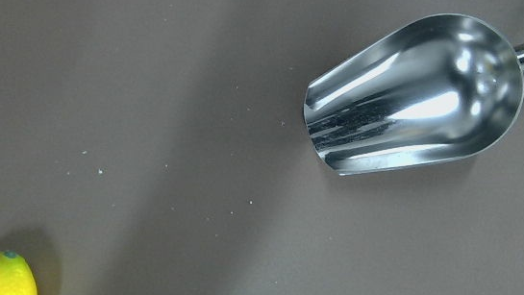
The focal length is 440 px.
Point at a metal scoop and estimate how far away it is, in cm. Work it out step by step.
Location: (433, 94)
Edges: (452, 14), (472, 154)
Span in pixels = sqrt((472 - 452)**2 + (154 - 14)**2) = 141 px
Physical span ~ 9.4 cm
Distance = focal length * physical span / span in pixels = 440 * 9.4 / 141 = 29.3 cm
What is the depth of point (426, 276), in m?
0.325
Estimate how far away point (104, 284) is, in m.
0.333
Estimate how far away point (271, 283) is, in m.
0.328
